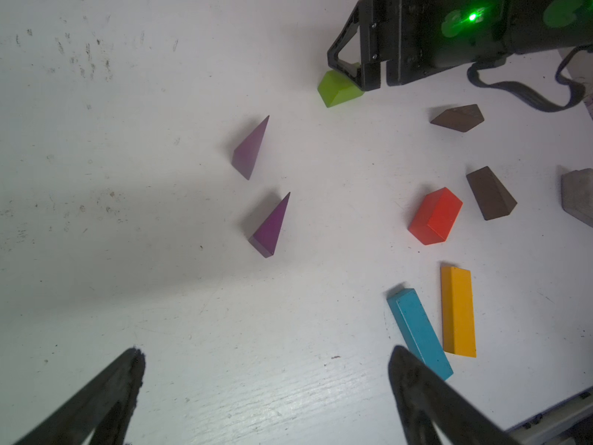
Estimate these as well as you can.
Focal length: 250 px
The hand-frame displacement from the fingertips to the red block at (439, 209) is 20.3 centimeters to the right, 3.4 centimeters down and 20.3 centimeters forward.
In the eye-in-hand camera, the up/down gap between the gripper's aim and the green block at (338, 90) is 8.2 centimeters up.
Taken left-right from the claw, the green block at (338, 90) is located 8.7 centimeters to the right.
